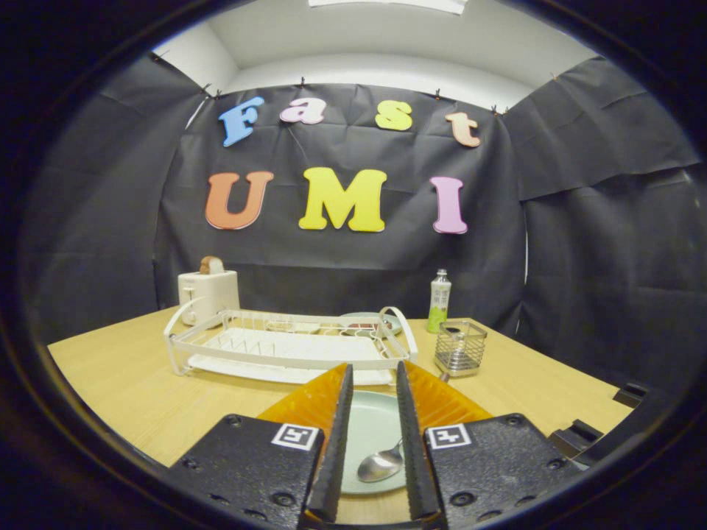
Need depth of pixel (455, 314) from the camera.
Maybe 926 millimeters.
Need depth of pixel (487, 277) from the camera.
Maybe 922 millimeters.
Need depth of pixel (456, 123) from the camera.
Maybe 956 millimeters.
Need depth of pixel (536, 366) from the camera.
Maybe 343 millimeters.
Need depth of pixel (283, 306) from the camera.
Maybe 910 millimeters.
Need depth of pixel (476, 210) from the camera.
Maybe 939 millimeters.
